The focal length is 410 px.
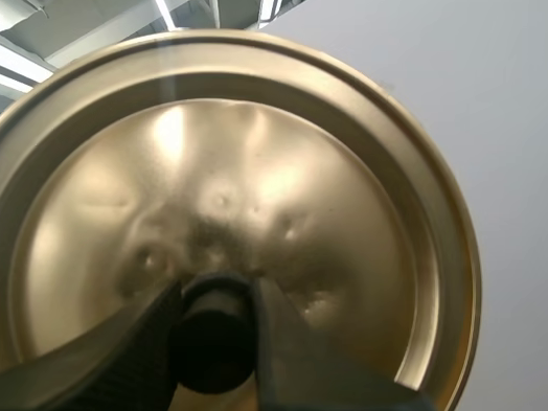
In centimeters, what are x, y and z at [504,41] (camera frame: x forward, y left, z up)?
(40.3, -22.8, 16.3)

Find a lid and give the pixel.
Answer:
[338, 207]

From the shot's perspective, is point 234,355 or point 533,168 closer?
point 234,355

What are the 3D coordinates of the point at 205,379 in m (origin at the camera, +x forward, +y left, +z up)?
(0.111, 0.019, -0.047)

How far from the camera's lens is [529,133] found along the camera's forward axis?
38.6 cm

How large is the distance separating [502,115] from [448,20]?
0.11 meters

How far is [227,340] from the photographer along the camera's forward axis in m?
0.11

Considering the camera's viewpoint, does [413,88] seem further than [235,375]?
Yes

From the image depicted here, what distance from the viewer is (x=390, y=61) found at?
0.41 metres

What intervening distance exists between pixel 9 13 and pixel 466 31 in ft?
8.84

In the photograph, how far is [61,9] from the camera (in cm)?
241.0

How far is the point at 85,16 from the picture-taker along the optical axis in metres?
2.55

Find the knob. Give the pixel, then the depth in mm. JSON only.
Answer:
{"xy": [214, 322], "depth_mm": 108}

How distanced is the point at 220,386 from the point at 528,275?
0.39 metres

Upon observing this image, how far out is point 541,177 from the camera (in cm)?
38.8

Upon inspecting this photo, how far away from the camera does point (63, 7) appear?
7.874ft

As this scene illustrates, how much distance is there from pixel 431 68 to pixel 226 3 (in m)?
2.94

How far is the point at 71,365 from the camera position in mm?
70
